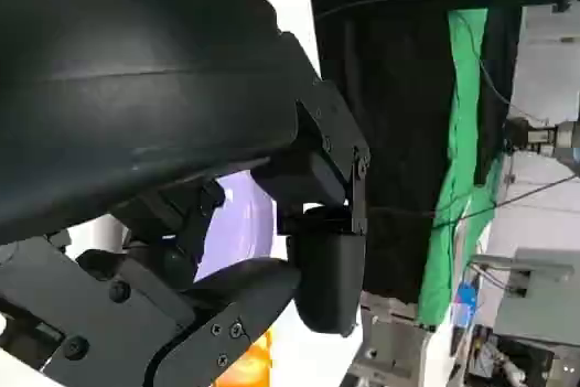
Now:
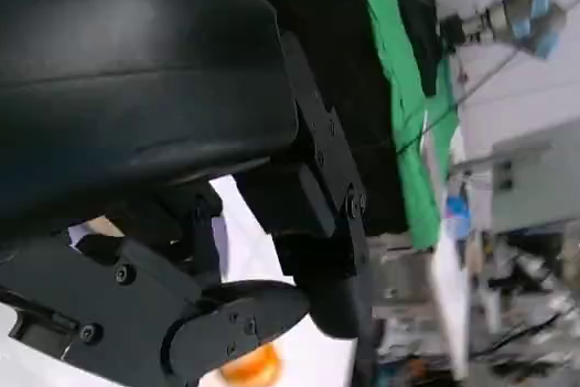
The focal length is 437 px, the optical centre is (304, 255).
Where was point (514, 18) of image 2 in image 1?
[578, 142]
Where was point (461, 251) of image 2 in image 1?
[454, 339]
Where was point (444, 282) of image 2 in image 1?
[432, 364]
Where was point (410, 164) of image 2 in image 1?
[442, 241]
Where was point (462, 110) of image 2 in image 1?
[499, 209]
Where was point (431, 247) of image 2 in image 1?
[434, 327]
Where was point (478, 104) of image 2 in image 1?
[515, 208]
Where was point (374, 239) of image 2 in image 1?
[381, 299]
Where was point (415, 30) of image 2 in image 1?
[485, 121]
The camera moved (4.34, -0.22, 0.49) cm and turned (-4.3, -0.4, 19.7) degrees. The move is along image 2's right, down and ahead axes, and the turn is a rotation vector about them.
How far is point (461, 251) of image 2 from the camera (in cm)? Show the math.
In image 1: (454, 339)
Lens distortion: small
Corrected for the turn = (454, 339) rotated by (4.3, 0.4, -19.7) degrees = (470, 251)
Disparity in x = 470 − 461 = 9 px, too small to triangulate
Estimated depth ≈ 159.9 cm
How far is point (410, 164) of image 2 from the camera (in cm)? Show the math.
In image 1: (442, 241)
Lens distortion: small
Corrected for the turn = (442, 241) rotated by (4.3, 0.4, -19.7) degrees = (428, 162)
Disparity in x = 428 − 410 = 18 px
Pixels from centre = 428 − 304 = 124 px
Depth = (focal length × move right − pixels from centre × move ahead) / disparity = (437 × 4.34 − 124 × 0.49) / 18 = (1896.58 − 60.76) / 18 = 1835.82 / 18 = 102.0 cm
